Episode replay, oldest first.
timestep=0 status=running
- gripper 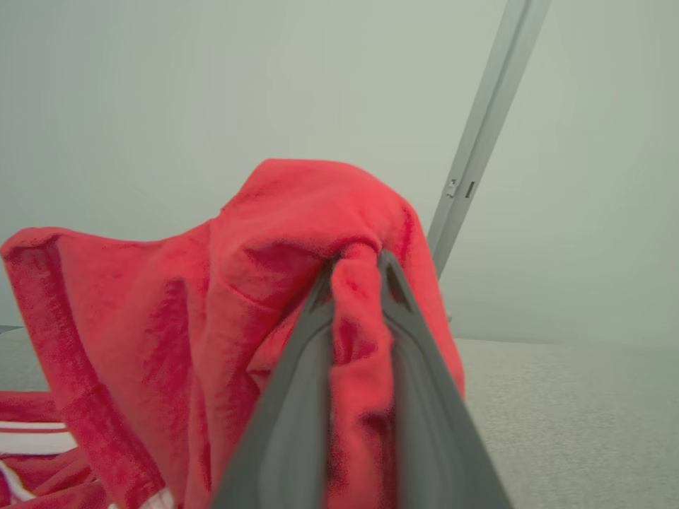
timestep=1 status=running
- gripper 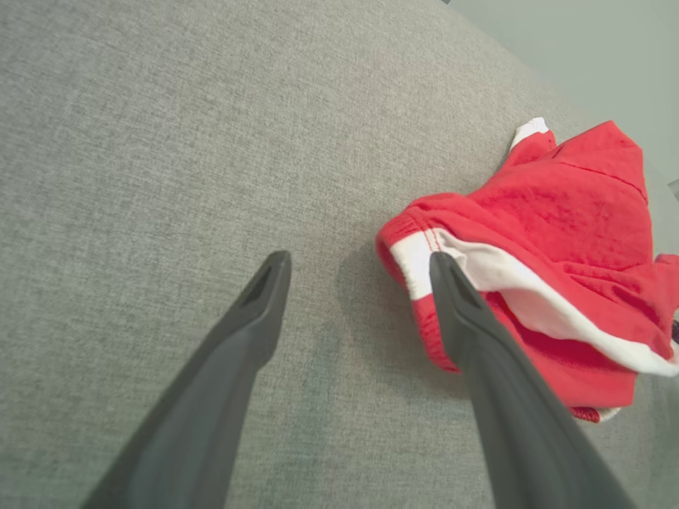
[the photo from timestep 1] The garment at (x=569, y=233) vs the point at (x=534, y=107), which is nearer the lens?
garment at (x=569, y=233)
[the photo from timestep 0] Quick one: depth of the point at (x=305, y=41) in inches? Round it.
16
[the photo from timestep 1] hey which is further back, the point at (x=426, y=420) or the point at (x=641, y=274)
point at (x=641, y=274)
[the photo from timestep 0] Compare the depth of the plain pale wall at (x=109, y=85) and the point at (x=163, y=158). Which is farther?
point at (x=163, y=158)
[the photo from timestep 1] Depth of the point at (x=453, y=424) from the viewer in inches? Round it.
6
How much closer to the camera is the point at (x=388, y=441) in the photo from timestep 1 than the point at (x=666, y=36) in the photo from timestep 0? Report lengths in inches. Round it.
13
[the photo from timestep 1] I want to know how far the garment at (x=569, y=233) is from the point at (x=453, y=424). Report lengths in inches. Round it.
5
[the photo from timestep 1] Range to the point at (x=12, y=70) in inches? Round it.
4
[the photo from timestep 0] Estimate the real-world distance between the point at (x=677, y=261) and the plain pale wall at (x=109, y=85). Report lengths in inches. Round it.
43
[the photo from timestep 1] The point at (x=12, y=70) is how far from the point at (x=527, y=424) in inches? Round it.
7
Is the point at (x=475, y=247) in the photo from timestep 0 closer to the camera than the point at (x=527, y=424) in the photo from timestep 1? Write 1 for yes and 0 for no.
0
